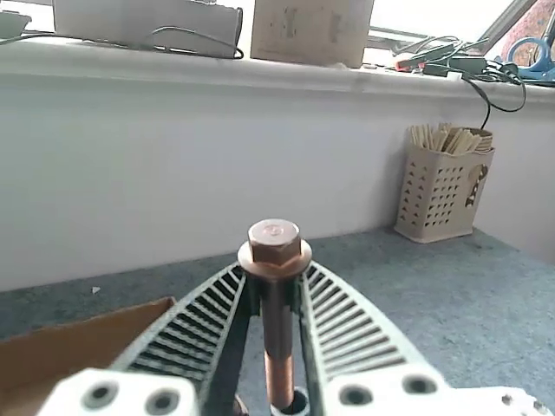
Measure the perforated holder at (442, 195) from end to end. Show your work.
True size ≈ 15.3 cm
Edges: (434, 240), (450, 154)
Size in pixels = sqrt((450 - 434)^2 + (240 - 154)^2) = 87 px
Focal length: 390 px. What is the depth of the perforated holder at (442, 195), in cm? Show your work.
Depth = focal length * true size / size in pixels = 390 * 15.3 / 87 = 68.6 cm
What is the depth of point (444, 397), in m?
0.07
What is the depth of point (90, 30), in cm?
36.3
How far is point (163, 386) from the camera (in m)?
0.07
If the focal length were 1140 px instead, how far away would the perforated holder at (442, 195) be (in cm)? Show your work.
Depth = focal length * true size / size in pixels = 1140 * 15.3 / 87 = 200.5 cm
